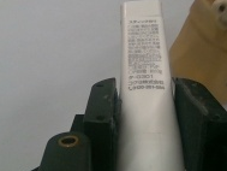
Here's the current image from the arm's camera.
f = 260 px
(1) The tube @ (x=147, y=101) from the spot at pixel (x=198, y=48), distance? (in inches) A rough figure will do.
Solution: 5 inches
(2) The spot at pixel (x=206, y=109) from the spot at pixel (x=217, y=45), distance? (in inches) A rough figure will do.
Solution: 5 inches
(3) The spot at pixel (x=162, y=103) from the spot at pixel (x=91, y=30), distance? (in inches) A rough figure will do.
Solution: 8 inches
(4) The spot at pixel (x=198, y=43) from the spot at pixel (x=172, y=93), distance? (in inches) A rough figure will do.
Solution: 4 inches
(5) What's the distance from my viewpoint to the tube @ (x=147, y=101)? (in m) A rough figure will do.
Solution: 0.09 metres
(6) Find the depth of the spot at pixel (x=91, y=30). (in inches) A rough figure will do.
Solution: 11 inches
